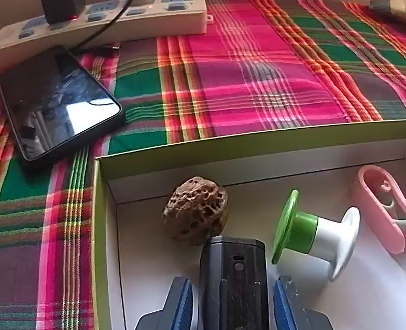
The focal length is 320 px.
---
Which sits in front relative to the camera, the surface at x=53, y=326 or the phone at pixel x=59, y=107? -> The surface at x=53, y=326 is nearer the lens.
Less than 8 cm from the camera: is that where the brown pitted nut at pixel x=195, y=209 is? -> Nope.
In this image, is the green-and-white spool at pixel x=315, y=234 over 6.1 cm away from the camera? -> Yep.
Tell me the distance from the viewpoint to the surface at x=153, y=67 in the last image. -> Somewhere near 25.4 cm.
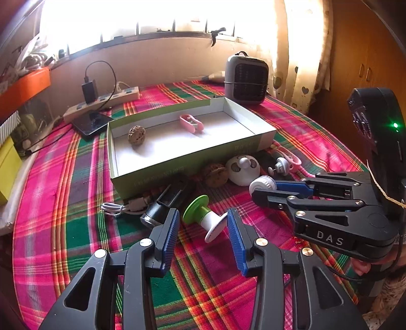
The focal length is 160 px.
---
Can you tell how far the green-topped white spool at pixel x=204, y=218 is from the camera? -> Estimated at 12.9 cm.
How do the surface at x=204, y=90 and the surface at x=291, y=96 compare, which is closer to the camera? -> Closer: the surface at x=204, y=90
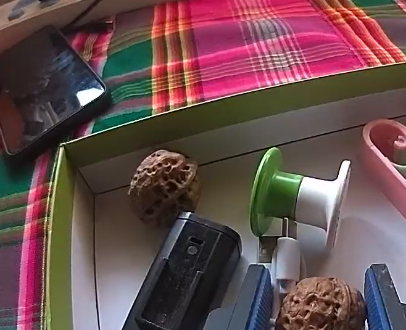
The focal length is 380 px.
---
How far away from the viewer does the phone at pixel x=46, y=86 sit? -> Estimated at 24.5 cm.
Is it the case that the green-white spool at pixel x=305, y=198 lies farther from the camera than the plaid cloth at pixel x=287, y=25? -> Nope.
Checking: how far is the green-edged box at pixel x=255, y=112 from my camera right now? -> The green-edged box at pixel x=255, y=112 sits about 15.9 cm away.
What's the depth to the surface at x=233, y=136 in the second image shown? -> About 26.1 cm from the camera.
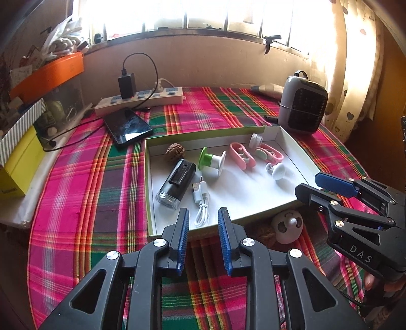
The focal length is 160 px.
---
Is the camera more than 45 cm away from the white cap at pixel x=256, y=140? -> Nope.
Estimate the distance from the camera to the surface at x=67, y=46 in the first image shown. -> 29.0 cm, roughly.
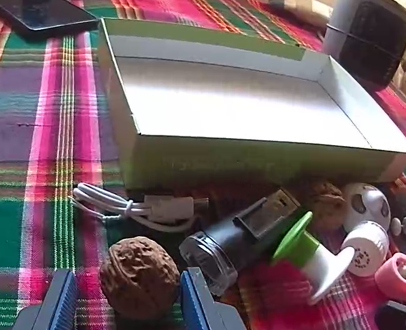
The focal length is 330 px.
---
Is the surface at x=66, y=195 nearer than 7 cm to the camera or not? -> Nope.
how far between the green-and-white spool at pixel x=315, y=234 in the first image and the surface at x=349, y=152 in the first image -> Best guess: 6.7 cm.
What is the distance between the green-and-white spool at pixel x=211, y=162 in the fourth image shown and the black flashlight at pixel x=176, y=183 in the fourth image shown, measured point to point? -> Approximately 5.7 cm.
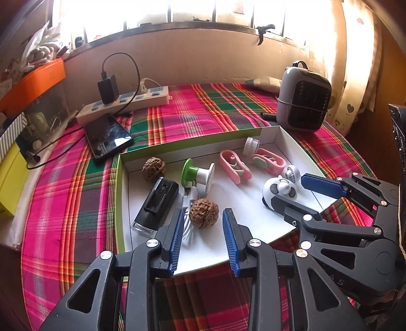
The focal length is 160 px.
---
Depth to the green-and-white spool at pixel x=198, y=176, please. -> The camera is 16.7 cm from the green-and-white spool at pixel x=198, y=176.
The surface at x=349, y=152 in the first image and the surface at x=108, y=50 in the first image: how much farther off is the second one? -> Estimated 12.3 cm.
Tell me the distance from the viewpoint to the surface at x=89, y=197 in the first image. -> Estimated at 16.9 cm.
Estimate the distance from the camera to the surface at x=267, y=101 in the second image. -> It's roughly 43.3 cm from the lens.
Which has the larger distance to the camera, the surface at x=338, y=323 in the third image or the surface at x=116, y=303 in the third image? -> It would be the surface at x=116, y=303 in the third image.
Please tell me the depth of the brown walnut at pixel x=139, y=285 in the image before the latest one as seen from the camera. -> Roughly 10.8 cm from the viewpoint.
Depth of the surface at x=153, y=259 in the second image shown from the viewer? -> Somewhere near 6.9 cm.
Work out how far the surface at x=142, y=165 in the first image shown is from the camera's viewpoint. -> Somewhere near 14.7 cm.
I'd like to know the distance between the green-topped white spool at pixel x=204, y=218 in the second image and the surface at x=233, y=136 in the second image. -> I'd say 17.4 cm.
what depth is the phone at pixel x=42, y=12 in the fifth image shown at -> The camera is 27.9 cm from the phone at pixel x=42, y=12 in the fifth image shown.
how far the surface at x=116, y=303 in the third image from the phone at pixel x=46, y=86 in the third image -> 16.5 cm or so.
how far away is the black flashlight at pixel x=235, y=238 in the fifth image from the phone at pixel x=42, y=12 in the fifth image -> That's roughly 28.8 cm.
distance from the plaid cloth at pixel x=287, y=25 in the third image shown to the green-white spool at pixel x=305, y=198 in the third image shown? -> It comes to 16.7 cm.
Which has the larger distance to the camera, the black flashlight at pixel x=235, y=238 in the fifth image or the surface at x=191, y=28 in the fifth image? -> The surface at x=191, y=28 in the fifth image is further away.
